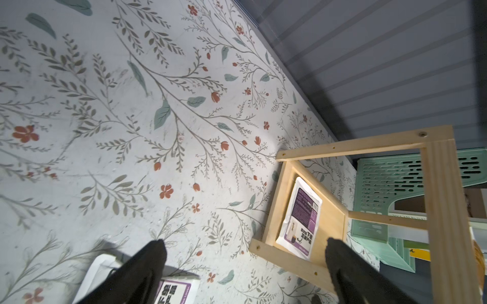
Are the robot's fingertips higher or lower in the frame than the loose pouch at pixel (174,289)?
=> higher
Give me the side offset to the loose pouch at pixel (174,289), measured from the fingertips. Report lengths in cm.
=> left 7.9 cm
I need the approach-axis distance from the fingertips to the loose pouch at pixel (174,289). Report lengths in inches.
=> 1.8 in
